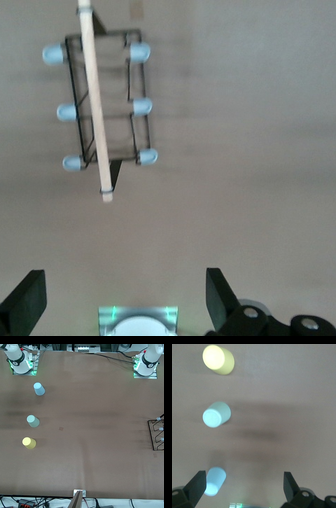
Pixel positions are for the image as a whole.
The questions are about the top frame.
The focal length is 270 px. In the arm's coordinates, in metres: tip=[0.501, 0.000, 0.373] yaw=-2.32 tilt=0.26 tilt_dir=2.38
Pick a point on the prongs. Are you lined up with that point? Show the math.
Prongs: at (140, 53)
Going straight down, the gripper lands at: (138, 136)
Gap right in the picture ~ 0.009 m
Gap up in the picture ~ 0.138 m
Picture right, in the arm's axes = (cos(yaw), sin(yaw)) = (cos(-2.32), sin(-2.32)) = (-0.681, -0.732)
Picture up, in the arm's axes = (-sin(yaw), cos(yaw)) = (0.732, -0.681)
Move = gap right * picture right + gap up * picture up = 0.009 * (-0.681, -0.732) + 0.138 * (0.732, -0.681) = (0.095, -0.101) m
Target = tip + move = (0.501, 0.000) + (0.095, -0.101) = (0.596, -0.101) m
Distance to move = sqrt(0.095**2 + (-0.101)**2) = 0.139 m
Lined up (within 0.02 m)? 0.139 >= 0.02, so no
